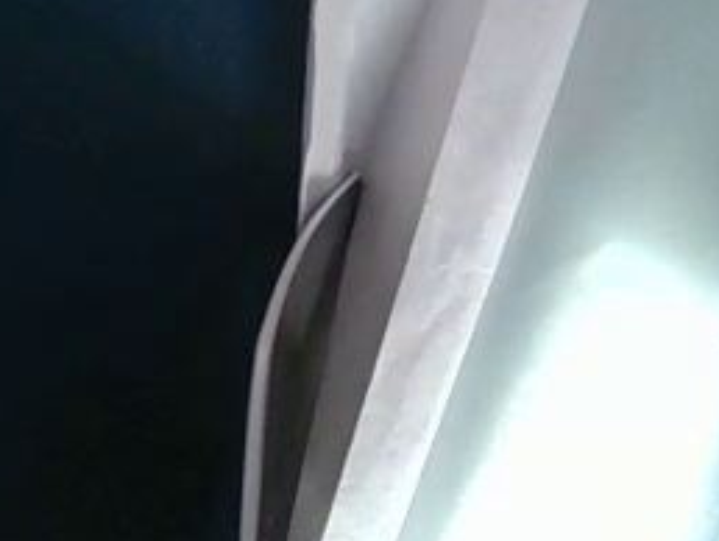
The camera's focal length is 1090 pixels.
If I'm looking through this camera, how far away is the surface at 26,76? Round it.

~3 inches

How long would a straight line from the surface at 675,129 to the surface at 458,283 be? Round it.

~1 inch

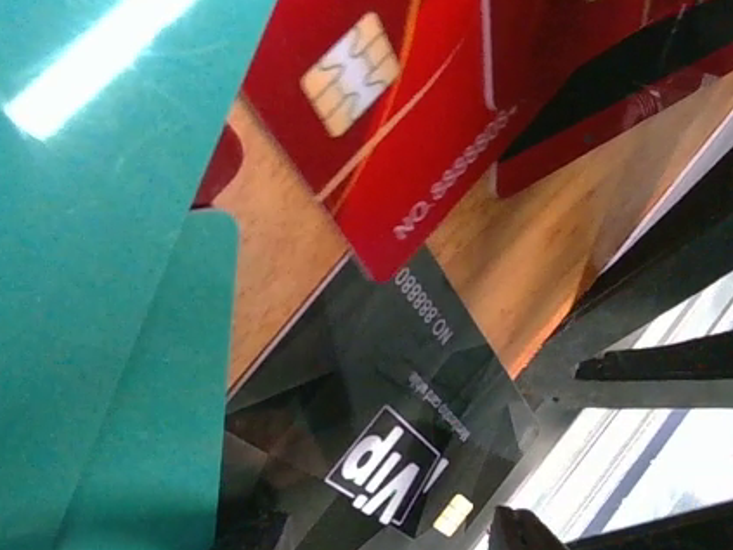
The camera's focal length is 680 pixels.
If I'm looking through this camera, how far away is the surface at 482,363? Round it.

~5 inches

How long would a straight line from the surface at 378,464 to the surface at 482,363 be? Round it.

~1 inch

